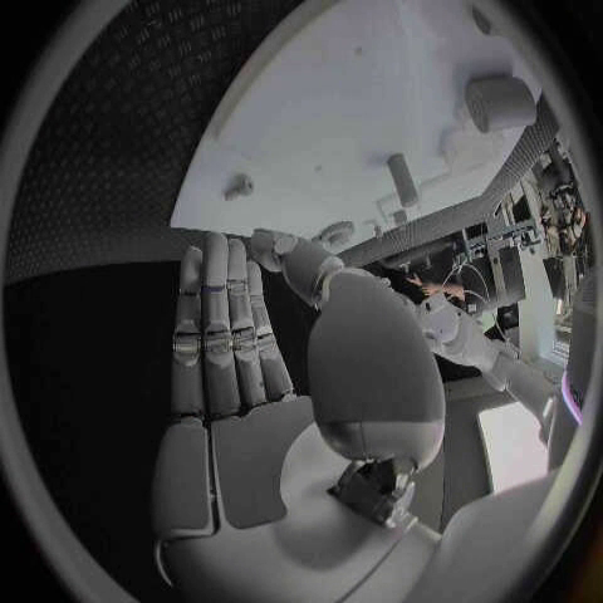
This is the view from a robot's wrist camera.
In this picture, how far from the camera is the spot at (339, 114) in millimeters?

78 millimetres

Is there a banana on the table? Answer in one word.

No

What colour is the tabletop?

The tabletop is white.

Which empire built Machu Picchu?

The Inca Empire built Machu Picchu.

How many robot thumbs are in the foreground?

There is one robot thumb in the foreground.

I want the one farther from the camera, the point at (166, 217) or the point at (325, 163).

The point at (166, 217)

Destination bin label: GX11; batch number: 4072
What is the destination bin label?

The destination bin label is GX11.

